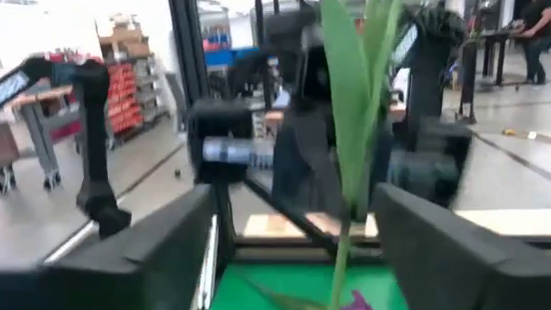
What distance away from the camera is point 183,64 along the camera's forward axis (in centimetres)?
51.5

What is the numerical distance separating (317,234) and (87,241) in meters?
2.344

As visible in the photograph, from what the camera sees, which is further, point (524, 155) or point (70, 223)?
point (524, 155)

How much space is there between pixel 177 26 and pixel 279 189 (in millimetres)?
407

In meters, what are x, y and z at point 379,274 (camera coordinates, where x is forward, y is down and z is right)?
(0.570, 0.206, 0.179)

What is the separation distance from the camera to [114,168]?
12.302 feet

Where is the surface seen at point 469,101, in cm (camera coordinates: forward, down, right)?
(426.3, -69.5, 249.0)

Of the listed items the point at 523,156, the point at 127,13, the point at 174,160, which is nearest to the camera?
the point at 523,156

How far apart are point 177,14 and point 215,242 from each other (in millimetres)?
390

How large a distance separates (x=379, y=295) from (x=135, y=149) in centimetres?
444.5

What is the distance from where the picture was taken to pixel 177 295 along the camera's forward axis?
0.076 meters

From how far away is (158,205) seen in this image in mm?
2780

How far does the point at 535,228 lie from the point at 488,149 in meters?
3.117

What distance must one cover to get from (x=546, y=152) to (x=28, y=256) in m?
4.414

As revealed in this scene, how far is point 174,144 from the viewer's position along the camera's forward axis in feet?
14.690

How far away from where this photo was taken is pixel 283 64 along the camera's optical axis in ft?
0.862

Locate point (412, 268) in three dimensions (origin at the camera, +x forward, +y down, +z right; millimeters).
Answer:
(87, 30, 36)

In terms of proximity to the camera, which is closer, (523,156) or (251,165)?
(251,165)

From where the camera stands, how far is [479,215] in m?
0.707

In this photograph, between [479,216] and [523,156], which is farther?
[523,156]

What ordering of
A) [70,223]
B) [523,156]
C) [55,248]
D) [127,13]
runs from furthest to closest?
[127,13] → [523,156] → [70,223] → [55,248]

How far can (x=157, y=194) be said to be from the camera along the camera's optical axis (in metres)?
2.982

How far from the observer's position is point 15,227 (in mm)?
2611
